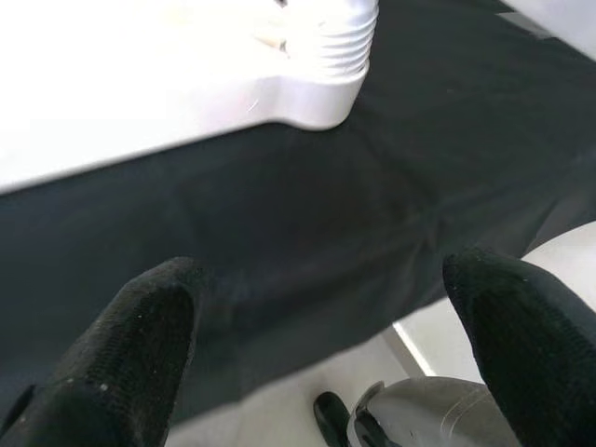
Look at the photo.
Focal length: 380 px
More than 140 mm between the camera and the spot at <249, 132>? Yes.
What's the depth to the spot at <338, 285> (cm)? Its depth is about 21.6 cm.
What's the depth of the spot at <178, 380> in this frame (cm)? The depth is 7.8 cm.
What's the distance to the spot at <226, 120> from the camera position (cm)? Approximately 21.4 cm.
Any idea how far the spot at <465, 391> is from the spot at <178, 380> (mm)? Around 326 mm.
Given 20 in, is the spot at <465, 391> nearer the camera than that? Yes.
